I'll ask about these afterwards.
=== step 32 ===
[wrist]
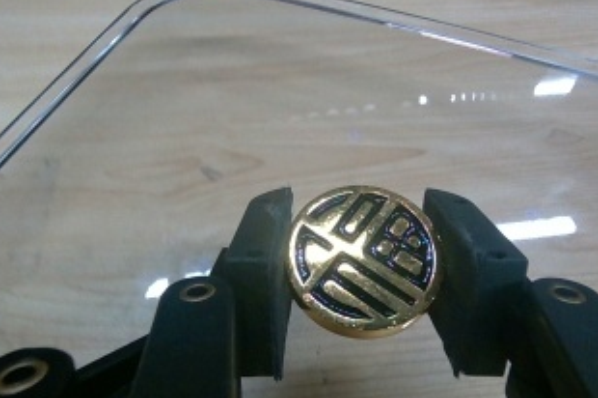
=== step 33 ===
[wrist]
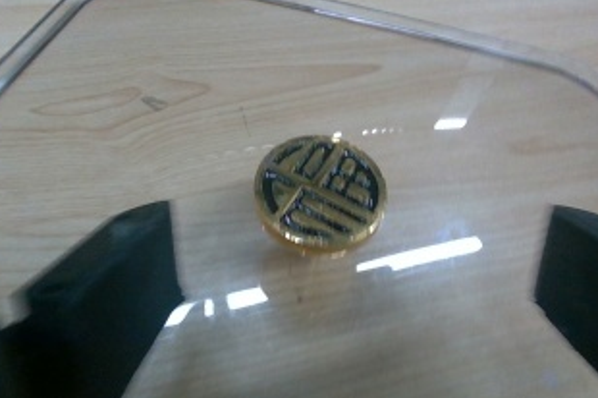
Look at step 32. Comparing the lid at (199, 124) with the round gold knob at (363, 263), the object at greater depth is the lid.
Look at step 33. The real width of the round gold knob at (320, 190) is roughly 0.032 m.
